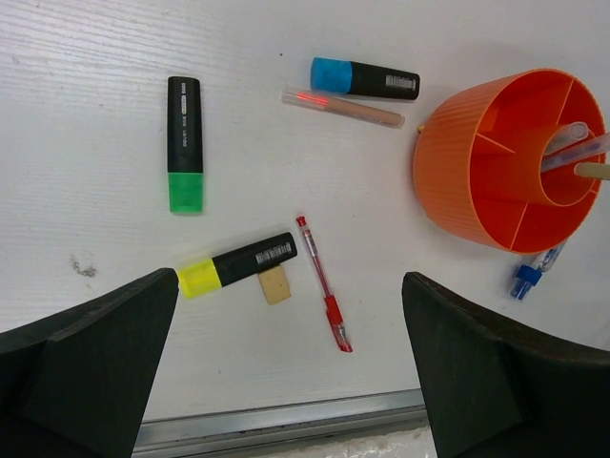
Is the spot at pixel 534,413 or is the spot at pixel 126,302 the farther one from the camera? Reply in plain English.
My answer is the spot at pixel 126,302.
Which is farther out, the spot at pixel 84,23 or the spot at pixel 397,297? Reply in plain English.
The spot at pixel 397,297 lies farther out.
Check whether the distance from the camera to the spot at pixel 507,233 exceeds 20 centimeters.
Yes
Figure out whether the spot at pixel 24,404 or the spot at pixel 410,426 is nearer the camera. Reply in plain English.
The spot at pixel 24,404 is closer to the camera.
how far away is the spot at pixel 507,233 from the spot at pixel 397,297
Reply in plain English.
roughly 12.7 centimeters
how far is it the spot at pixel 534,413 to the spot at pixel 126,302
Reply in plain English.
approx 10.3 centimeters
